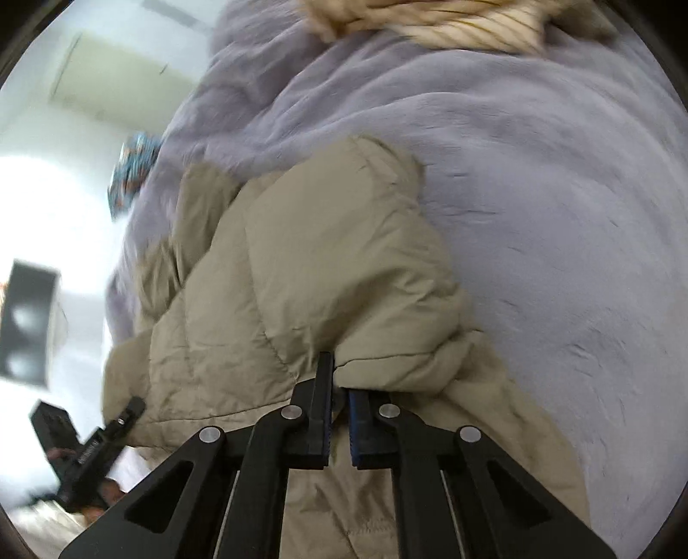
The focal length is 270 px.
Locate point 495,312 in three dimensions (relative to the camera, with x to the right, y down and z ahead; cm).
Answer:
(8.9, 1.2, 13.1)

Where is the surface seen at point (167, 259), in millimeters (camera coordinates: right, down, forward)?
(-196, -37, 256)

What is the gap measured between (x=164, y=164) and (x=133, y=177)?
72.6 cm

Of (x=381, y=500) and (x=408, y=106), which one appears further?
(x=408, y=106)

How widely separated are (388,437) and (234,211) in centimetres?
21.2

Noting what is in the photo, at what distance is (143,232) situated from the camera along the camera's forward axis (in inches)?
15.74

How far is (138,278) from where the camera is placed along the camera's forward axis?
29.1 centimetres

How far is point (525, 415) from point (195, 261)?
11.01 inches

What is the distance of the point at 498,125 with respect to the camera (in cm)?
13.8

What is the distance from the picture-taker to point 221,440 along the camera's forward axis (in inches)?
2.45

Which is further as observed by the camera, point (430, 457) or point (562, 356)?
point (562, 356)

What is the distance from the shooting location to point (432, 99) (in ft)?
0.550

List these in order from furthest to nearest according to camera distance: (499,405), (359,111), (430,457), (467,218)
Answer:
(359,111) → (467,218) → (499,405) → (430,457)

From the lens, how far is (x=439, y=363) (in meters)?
0.094

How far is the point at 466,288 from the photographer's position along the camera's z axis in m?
0.145

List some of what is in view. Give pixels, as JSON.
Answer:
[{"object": "jacket", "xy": [326, 267]}]

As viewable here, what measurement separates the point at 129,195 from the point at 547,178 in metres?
1.324

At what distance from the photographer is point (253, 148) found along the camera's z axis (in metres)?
0.285
